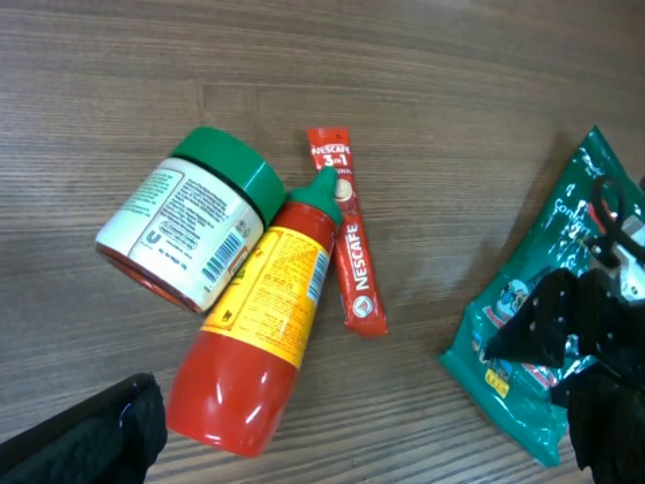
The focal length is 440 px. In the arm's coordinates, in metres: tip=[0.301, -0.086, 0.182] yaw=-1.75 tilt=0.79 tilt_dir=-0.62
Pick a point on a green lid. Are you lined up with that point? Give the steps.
Green lid: at (208, 147)
Going straight down, the gripper lands at: (259, 370)
Offset right in the picture ~ -0.035 m
Offset up in the picture ~ 0.111 m
Picture right, in the arm's axes = (cos(yaw), sin(yaw)) = (cos(-1.75), sin(-1.75)) = (-0.178, -0.984)
Picture up, in the arm's axes = (-sin(yaw), cos(yaw)) = (0.984, -0.178)
Move = offset right * picture right + offset up * picture up = -0.035 * (-0.178, -0.984) + 0.111 * (0.984, -0.178) = (0.115, 0.015) m
Goal = tip + move = (0.301, -0.086) + (0.115, 0.015) = (0.416, -0.071) m
Length of the move = sqrt(0.115**2 + 0.015**2) = 0.116 m
Lined up (within 0.02 m)? 0.116 >= 0.02, so no
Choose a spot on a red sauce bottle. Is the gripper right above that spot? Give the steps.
Red sauce bottle: at (233, 385)
Going straight down, the gripper lands at: (259, 370)
Offset right in the picture ~ -0.012 m
Offset up in the picture ~ -0.007 m
Picture right, in the arm's axes = (cos(yaw), sin(yaw)) = (cos(-1.75), sin(-1.75)) = (-0.178, -0.984)
Picture up, in the arm's axes = (-sin(yaw), cos(yaw)) = (0.984, -0.178)
Move = offset right * picture right + offset up * picture up = -0.012 * (-0.178, -0.984) + (-0.007) * (0.984, -0.178) = (-0.005, 0.013) m
Goal = tip + move = (0.301, -0.086) + (-0.005, 0.013) = (0.296, -0.073) m
Length of the move = sqrt((-0.005)**2 + 0.013**2) = 0.014 m
Lined up (within 0.02 m)? 0.014 < 0.02, so yes
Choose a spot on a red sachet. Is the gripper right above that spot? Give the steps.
Red sachet: at (328, 139)
Going straight down, the gripper lands at: (259, 370)
Offset right in the picture ~ 0.045 m
Offset up in the picture ~ 0.159 m
Picture right, in the arm's axes = (cos(yaw), sin(yaw)) = (cos(-1.75), sin(-1.75)) = (-0.178, -0.984)
Picture up, in the arm's axes = (-sin(yaw), cos(yaw)) = (0.984, -0.178)
Move = offset right * picture right + offset up * picture up = 0.045 * (-0.178, -0.984) + 0.159 * (0.984, -0.178) = (0.148, -0.073) m
Goal = tip + move = (0.301, -0.086) + (0.148, -0.073) = (0.449, -0.159) m
Length of the move = sqrt(0.148**2 + (-0.073)**2) = 0.165 m
Lined up (within 0.02 m)? 0.165 >= 0.02, so no
